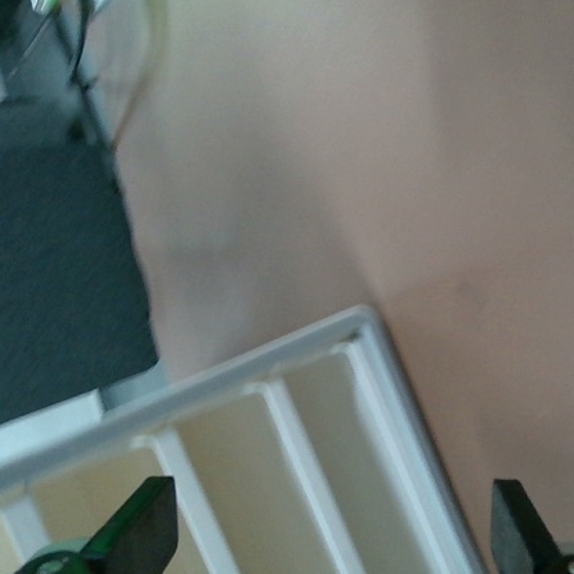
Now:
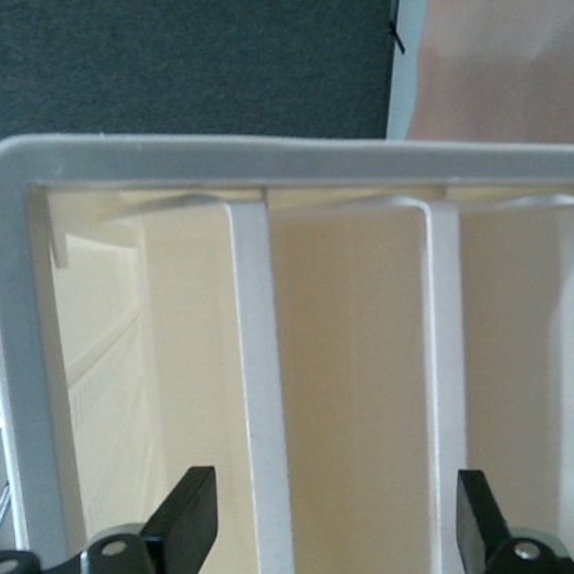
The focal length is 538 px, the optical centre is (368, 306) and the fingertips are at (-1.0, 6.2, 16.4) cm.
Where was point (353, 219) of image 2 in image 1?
[105, 462]
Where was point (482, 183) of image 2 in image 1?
[185, 407]
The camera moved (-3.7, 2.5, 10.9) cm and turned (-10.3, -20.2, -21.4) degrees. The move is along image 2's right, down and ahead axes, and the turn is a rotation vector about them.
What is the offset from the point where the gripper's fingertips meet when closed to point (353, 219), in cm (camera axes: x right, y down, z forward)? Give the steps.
Same point in image 1: (105, 462)
Lens distortion: small
With the camera's turn undone = (105, 462) rotated by (10.3, 20.2, 21.4) degrees = (296, 292)
Disparity in y = 292 − 219 = 73 px
Pixels from centre = 292 − 306 = -14 px
Depth = (focal length × move down − pixels from centre × move ahead) ÷ disparity = (538 × 2.5 − (-14) × 10.9) ÷ 73 = (1345 − (-152.6)) ÷ 73 = 1497.6 ÷ 73 = 20.5 cm
Right of the camera = (x − centre x) × depth ÷ focal length = (353 − 368) × 20.5 ÷ 538 = -0.6 cm
Down from the camera = (y − centre y) × depth ÷ focal length = (219 − 306) × 20.5 ÷ 538 = -3.3 cm
Offset = (right, down, depth) − fingertips = (-0.6, -3.3, 20.5) − (-1.0, 6.2, 16.4) = (0.4, -9.5, 4.1) cm
Between the fingers? no
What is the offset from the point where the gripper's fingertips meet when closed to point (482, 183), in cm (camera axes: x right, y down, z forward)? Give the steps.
Same point in image 1: (185, 407)
Lens distortion: small
With the camera's turn undone = (185, 407) rotated by (10.3, 20.2, 21.4) degrees = (373, 273)
Disparity in x = 373 − 482 = -109 px
Pixels from centre = 373 − 368 = 5 px
Depth = (focal length × move right − pixels from centre × move ahead) ÷ disparity = (538 × (-3.7) − 5 × 10.9) ÷ (-109) = (-1990.6 − 54.5) ÷ (-109) = -2045.1 ÷ (-109) = 18.8 cm
Right of the camera = (x − centre x) × depth ÷ focal length = (482 − 368) × 18.8 ÷ 538 = 4.0 cm
Down from the camera = (y − centre y) × depth ÷ focal length = (183 − 306) × 18.8 ÷ 538 = -4.3 cm
Offset = (right, down, depth) − fingertips = (4.0, -4.3, 18.8) − (-1.0, 6.2, 16.4) = (5.0, -10.5, 2.4) cm
Between the fingers? no
